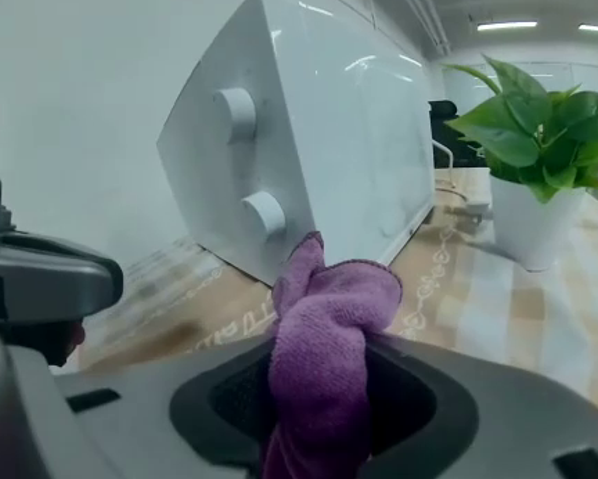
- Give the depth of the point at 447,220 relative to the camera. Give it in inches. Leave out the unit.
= 11.0
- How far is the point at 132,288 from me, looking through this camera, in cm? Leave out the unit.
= 37.1
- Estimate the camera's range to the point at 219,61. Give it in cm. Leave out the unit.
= 12.5
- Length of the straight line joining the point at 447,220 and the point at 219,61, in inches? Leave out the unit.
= 13.8
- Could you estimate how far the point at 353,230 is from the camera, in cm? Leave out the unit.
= 15.9
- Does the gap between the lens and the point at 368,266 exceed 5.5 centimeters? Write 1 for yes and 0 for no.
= 1
